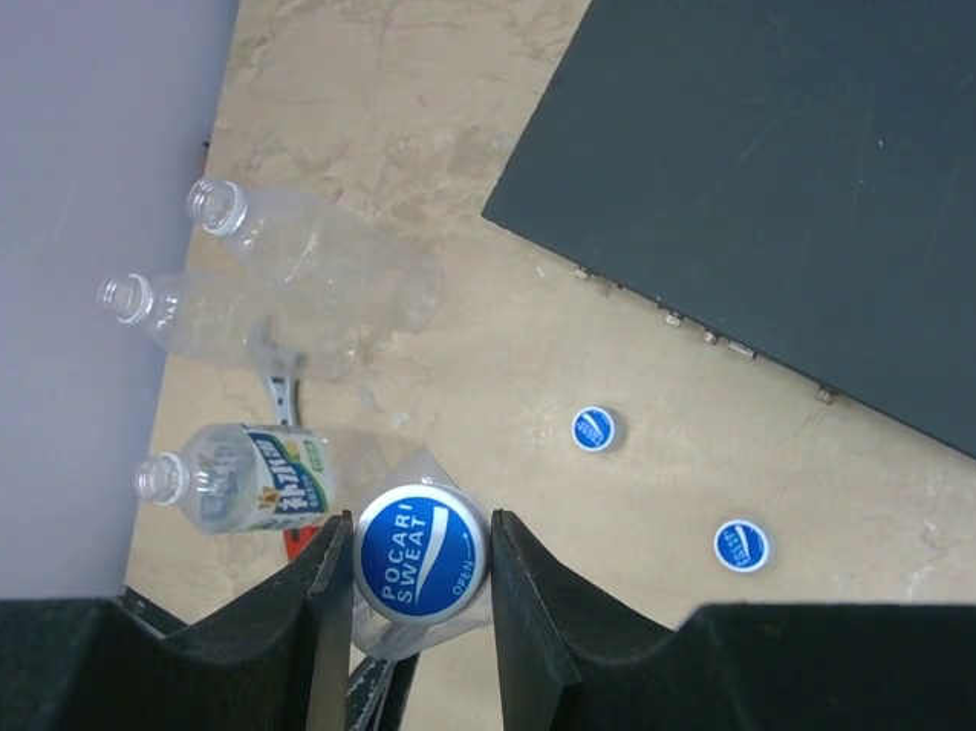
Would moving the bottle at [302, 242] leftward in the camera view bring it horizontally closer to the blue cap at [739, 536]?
no
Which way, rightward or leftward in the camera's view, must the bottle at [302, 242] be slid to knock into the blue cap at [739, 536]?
rightward
